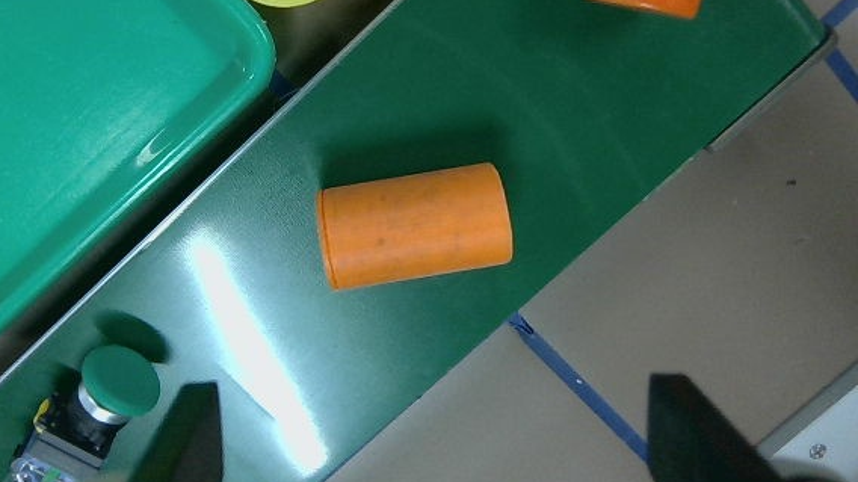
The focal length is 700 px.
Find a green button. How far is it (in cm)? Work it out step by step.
Position in the image: (121, 381)
Edges: (87, 358), (154, 403)
Apparent size = sqrt((154 - 87)^2 + (403 - 358)^2) = 81 px
Actual size ≈ 3.9 cm
Distance from the camera = focal length * actual size / apparent size = 700 * 3.9 / 81 = 33.7 cm
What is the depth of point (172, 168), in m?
0.359
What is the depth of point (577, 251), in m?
0.339
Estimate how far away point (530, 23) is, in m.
0.316
